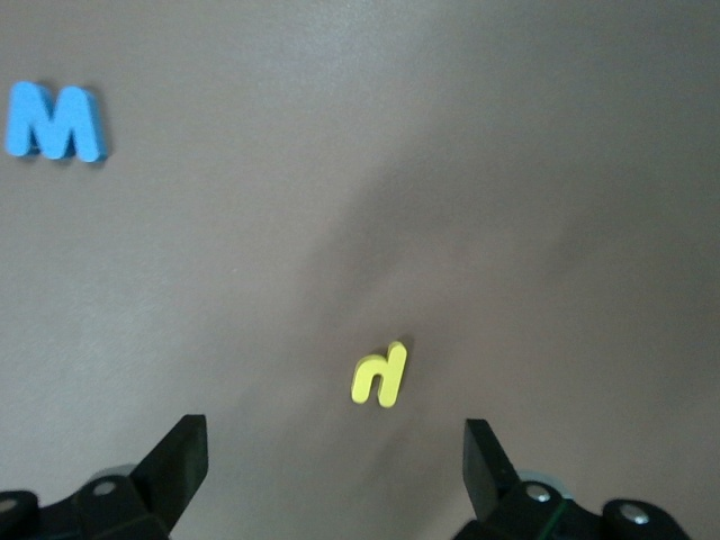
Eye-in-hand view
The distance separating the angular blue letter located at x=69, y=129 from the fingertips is 17.4 cm.
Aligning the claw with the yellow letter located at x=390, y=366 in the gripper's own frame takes 2.4 cm to the right and 1.1 cm up.
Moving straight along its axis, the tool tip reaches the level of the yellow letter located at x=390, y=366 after 5.6 cm.
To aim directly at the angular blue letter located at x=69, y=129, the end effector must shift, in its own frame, up.
